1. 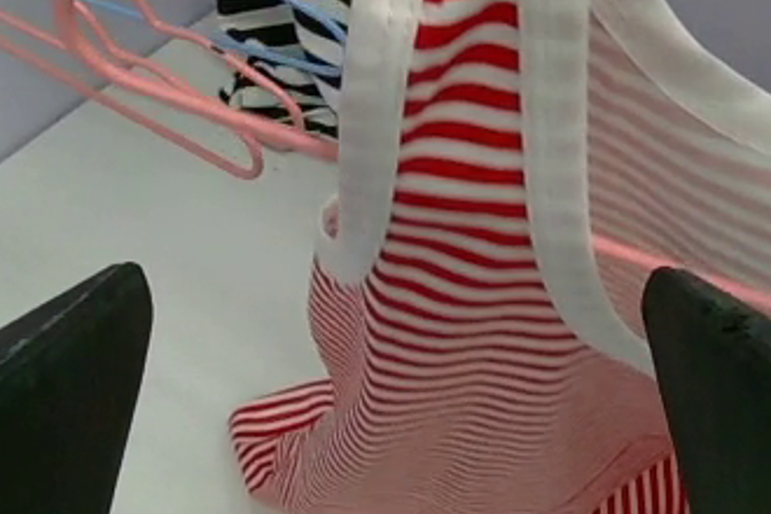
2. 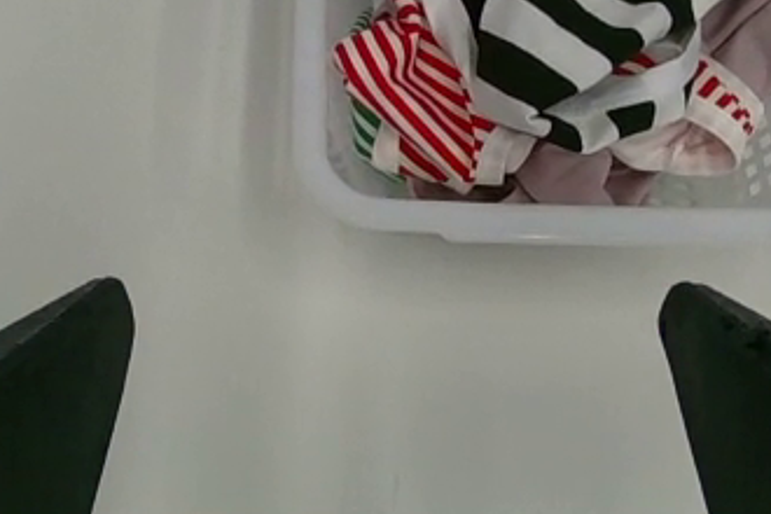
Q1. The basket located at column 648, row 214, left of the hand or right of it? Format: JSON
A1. {"value": "right"}

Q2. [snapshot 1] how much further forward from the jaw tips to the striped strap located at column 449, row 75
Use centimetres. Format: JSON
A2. {"value_cm": 3.6}

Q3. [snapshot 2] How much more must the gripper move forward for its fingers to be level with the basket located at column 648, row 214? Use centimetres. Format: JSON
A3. {"value_cm": 15.6}

